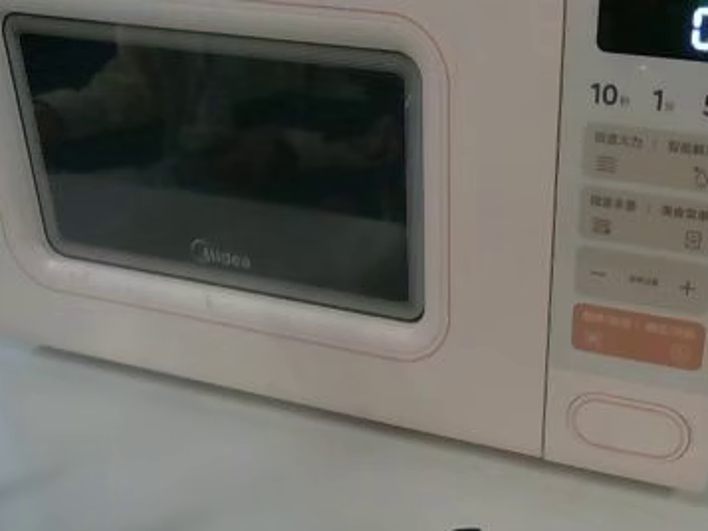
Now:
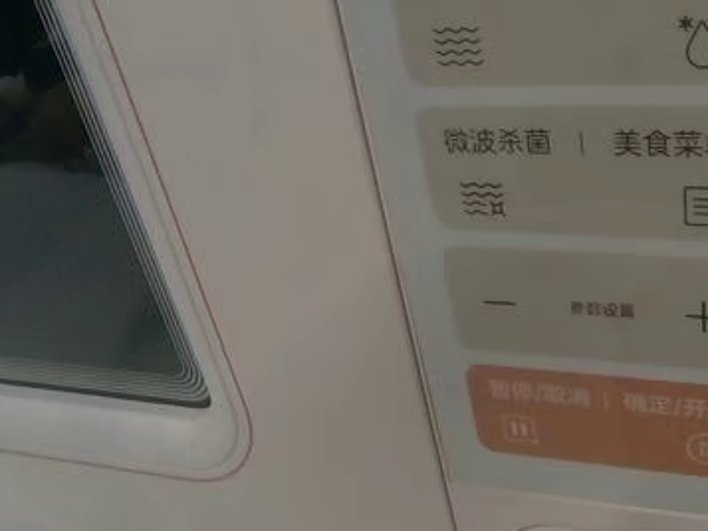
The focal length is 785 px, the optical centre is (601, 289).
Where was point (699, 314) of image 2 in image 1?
[685, 286]
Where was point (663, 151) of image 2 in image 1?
[681, 216]
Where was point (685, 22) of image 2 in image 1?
[696, 169]
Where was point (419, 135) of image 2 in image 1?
[580, 196]
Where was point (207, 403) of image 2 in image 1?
[419, 318]
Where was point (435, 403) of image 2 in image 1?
[554, 322]
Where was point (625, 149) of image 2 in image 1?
[666, 213]
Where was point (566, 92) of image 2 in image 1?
[646, 187]
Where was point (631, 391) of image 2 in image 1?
[650, 321]
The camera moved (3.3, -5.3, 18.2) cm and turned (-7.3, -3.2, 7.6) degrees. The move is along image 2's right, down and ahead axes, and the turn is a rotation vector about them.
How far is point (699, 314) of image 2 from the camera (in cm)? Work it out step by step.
Same point in image 1: (685, 286)
Lens distortion: small
With the camera's turn undone = (685, 286) rotated by (7.3, 3.2, -7.6) degrees = (723, 171)
Shift in y = 171 − 314 = -143 px
Pixels from centre = 171 − 289 = -118 px
Depth = (focal length × move down − pixels from centre × move ahead) / shift = (785 × (-5.3) − (-118) × 18.2) / (-143) = (-4160.5 − (-2147.6)) / (-143) = -2012.9 / (-143) = 14.1 cm
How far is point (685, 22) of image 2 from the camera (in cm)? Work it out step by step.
Same point in image 1: (696, 169)
Lens distortion: small
With the camera's turn undone = (696, 169) rotated by (7.3, 3.2, -7.6) degrees = (720, 48)
Shift in x = 720 − 685 = 35 px
Pixels from centre = 720 − 601 = 119 px
Depth = (focal length × move right − pixels from centre × move ahead) / shift = (785 × 3.3 − 119 × 18.2) / 35 = (2590.5 − 2165.8) / 35 = 424.7 / 35 = 12.1 cm
